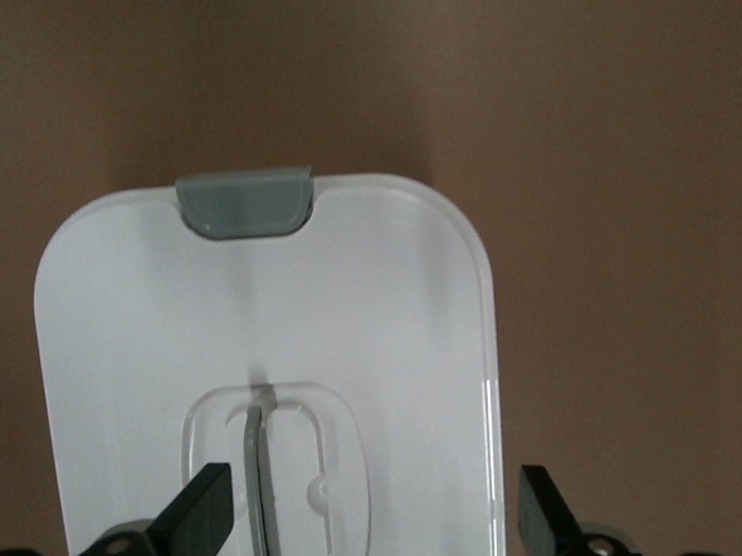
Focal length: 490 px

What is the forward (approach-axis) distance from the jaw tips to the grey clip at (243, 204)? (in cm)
7.6 centimeters.
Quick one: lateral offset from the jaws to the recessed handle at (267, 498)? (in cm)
6.2 centimeters left.
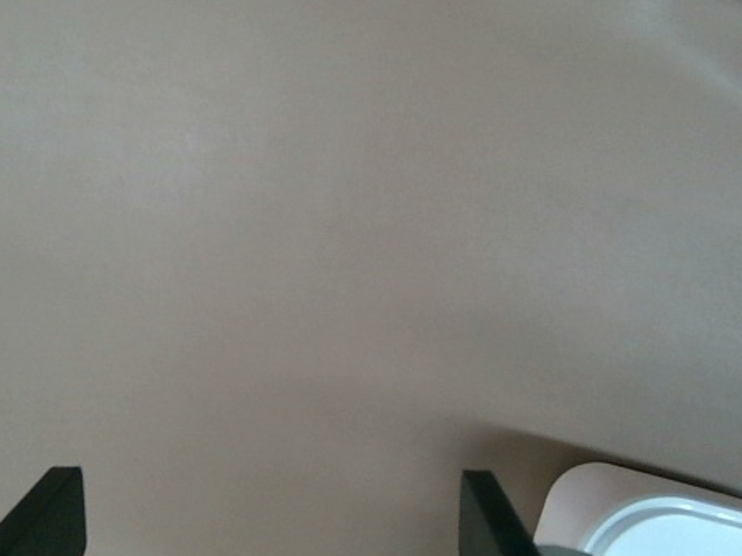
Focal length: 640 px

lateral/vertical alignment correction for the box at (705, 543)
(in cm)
27.6 centimeters right, then 15.1 centimeters down.
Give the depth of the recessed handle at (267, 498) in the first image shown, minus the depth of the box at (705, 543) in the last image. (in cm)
-17.6 centimeters.
